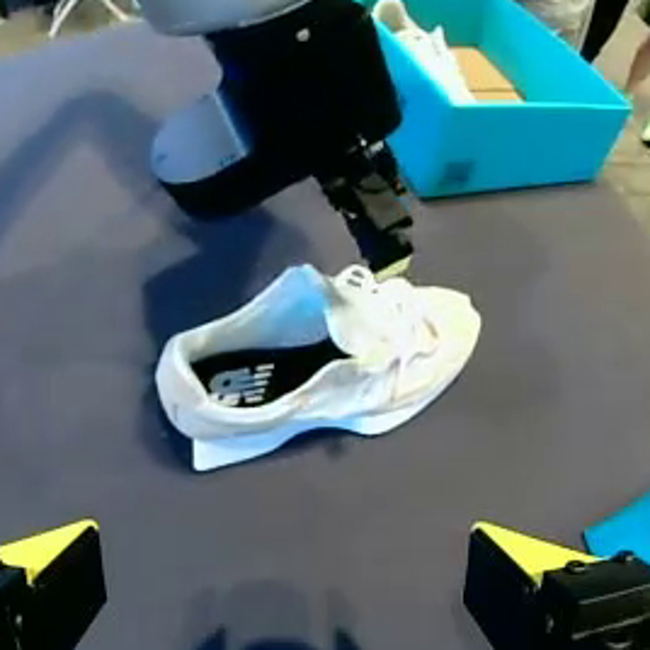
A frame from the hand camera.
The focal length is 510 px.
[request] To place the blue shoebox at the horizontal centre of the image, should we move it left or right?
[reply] Left.
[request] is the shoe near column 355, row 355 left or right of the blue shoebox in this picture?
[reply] Left.
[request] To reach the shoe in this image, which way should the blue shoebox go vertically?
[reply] Down.
